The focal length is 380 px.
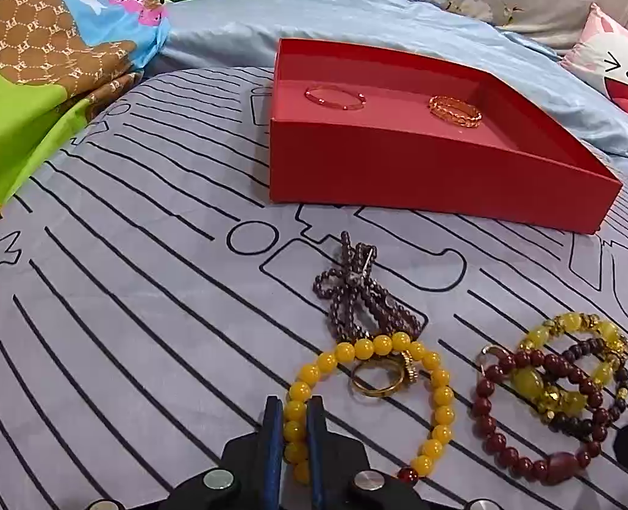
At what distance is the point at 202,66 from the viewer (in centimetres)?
47.2

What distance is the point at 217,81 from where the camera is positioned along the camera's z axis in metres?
0.36

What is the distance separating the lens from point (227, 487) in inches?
2.65

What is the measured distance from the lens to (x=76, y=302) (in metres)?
0.14

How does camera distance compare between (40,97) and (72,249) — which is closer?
(72,249)

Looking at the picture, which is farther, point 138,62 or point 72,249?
point 138,62

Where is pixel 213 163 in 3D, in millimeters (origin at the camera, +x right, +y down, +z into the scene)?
(-64, -61, 233)

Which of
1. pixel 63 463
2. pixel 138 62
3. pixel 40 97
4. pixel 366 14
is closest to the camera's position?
pixel 63 463

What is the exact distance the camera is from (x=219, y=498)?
0.06m

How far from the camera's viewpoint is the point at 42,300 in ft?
0.46

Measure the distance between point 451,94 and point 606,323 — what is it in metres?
0.32

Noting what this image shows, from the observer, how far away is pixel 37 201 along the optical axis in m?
0.19

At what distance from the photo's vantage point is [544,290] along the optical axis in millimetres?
180

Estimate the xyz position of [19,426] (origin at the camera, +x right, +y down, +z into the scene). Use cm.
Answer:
(-11.2, 6.0, 9.8)

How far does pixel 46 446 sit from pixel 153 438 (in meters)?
0.04

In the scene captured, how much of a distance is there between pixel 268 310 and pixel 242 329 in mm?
14

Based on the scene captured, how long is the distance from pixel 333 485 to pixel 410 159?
0.16m

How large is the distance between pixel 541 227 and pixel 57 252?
0.29 meters

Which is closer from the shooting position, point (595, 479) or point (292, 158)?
point (595, 479)

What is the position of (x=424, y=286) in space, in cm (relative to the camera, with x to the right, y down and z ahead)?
(5.2, 1.4, 17.2)

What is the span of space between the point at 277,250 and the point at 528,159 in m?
0.15

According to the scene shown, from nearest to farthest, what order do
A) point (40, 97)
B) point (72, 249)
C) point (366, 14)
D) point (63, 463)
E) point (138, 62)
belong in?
point (63, 463) < point (72, 249) < point (40, 97) < point (138, 62) < point (366, 14)

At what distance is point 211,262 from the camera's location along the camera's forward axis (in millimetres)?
169
